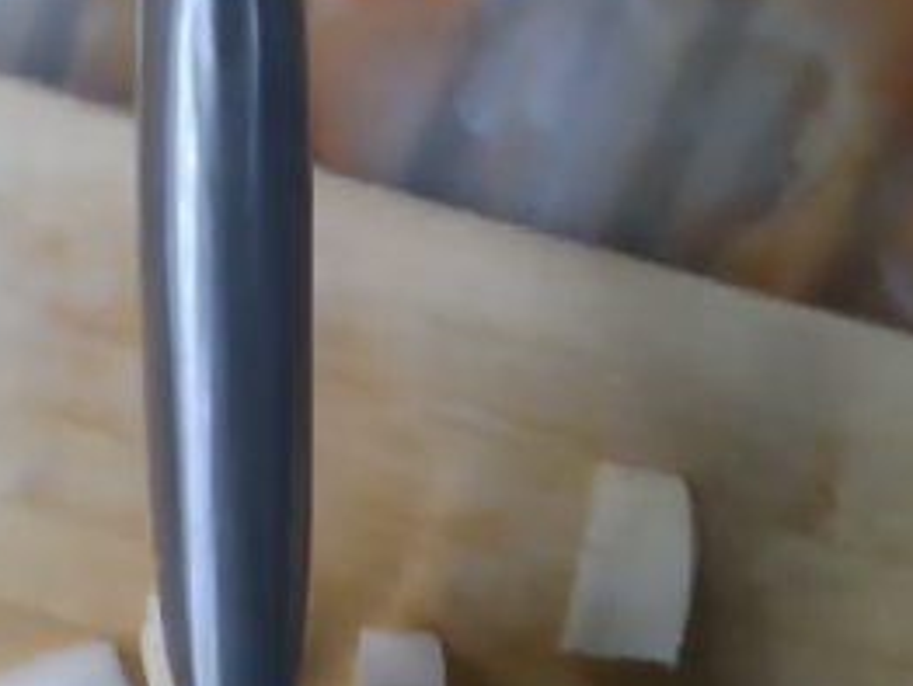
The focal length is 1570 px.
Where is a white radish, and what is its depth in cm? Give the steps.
Location: (642, 551)
Edges: (582, 555), (691, 578)
Apparent size = sqrt((691 - 582)**2 + (578 - 555)**2) = 111 px
Physical size ~ 1.9 cm
Depth = focal length * physical size / apparent size = 1570 * 1.9 / 111 = 26.9 cm
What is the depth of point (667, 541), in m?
0.275
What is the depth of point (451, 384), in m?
0.296
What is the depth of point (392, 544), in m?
0.304
